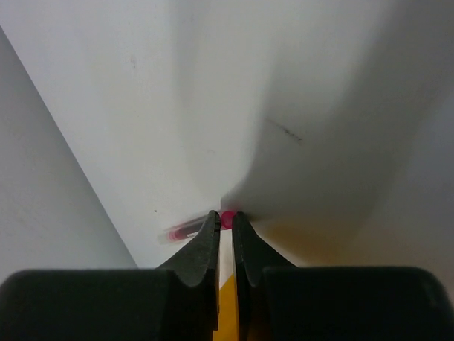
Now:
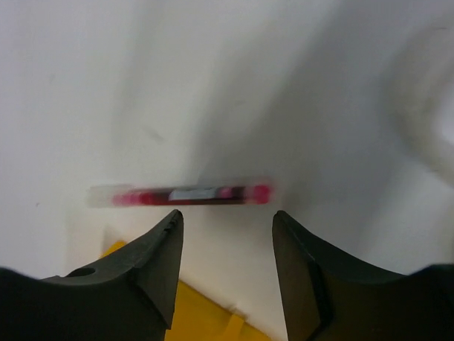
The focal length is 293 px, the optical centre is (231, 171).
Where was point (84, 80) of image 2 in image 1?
[162, 71]
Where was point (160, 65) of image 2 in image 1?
[273, 12]
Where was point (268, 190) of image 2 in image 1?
moved
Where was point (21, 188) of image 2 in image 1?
[140, 200]
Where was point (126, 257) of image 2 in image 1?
on the gripper
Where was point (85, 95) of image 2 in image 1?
[169, 93]
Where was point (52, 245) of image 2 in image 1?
hidden
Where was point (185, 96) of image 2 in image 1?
[330, 64]
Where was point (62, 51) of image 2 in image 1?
[128, 35]
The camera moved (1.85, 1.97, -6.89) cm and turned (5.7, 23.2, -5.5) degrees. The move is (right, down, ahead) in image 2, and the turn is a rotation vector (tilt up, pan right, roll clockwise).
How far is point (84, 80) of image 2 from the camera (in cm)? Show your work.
Match in image 1: (162, 71)
Lens distortion: small
Corrected for the turn = (162, 71) rotated by (-5.7, -23.2, 5.5) degrees = (31, 73)
Shift in x = 31 - 84 = -53 px
Pixels from centre = 31 - 231 = -200 px
Depth = (focal length * move right - pixels from centre * move ahead) / shift = (293 * 1.85 - (-200) * (-6.89)) / (-53) = (542.05 - 1378) / (-53) = -835.95 / (-53) = 15.8 cm
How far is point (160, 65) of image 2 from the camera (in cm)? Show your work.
Match in image 1: (273, 12)
Lens distortion: small
Corrected for the turn = (273, 12) rotated by (-5.7, -23.2, 5.5) degrees = (167, 45)
Shift in y = 45 - 65 = -20 px
Pixels from centre = 45 - 171 = -126 px
Depth = (focal length * move down - pixels from centre * move ahead) / shift = (293 * 1.97 - (-126) * (-6.89)) / (-20) = (577.21 - 868.14) / (-20) = -290.93 / (-20) = 14.5 cm
